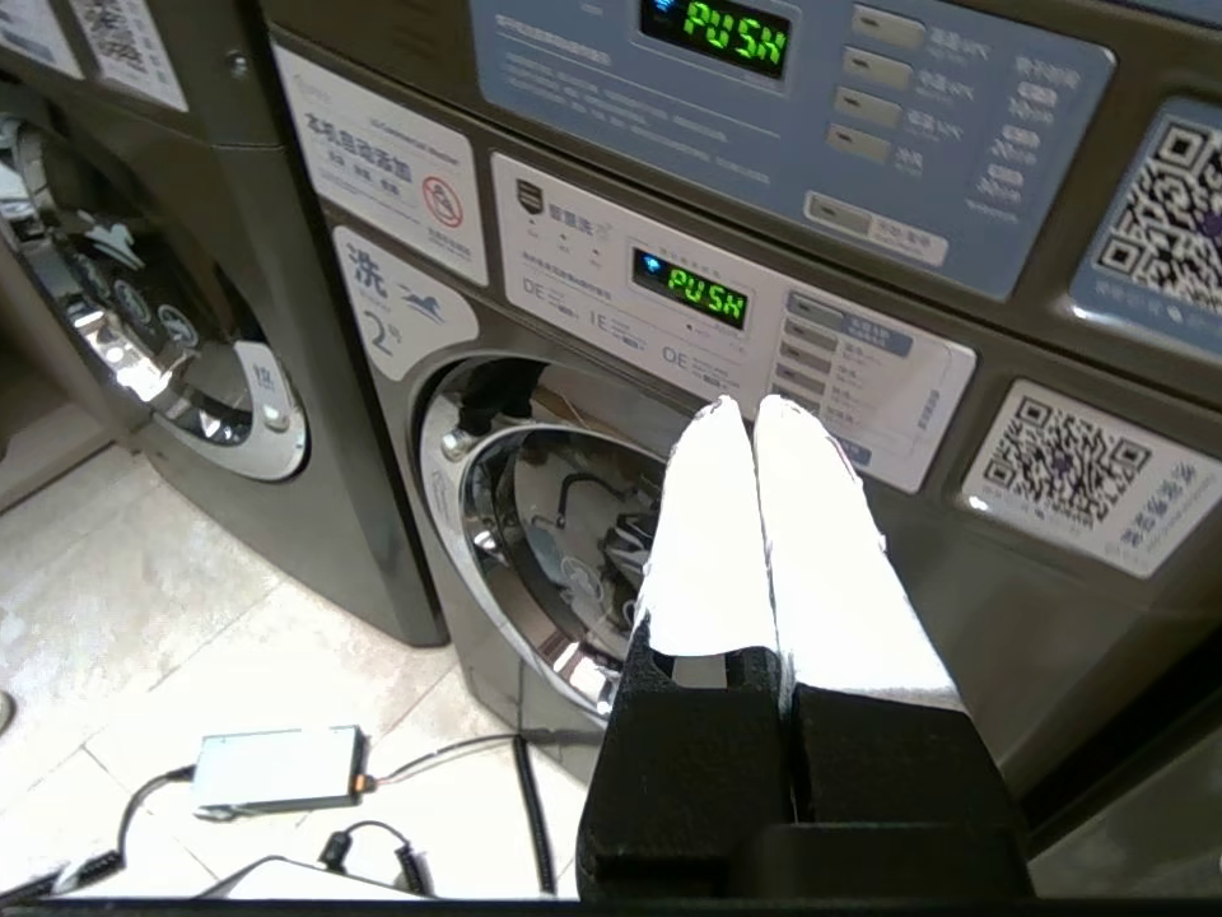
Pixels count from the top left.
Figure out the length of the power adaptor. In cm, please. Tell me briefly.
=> At full length, the power adaptor measures close to 22.9 centimetres.
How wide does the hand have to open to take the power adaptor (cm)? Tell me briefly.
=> Side to side, the width of the power adaptor is about 10.8 centimetres.
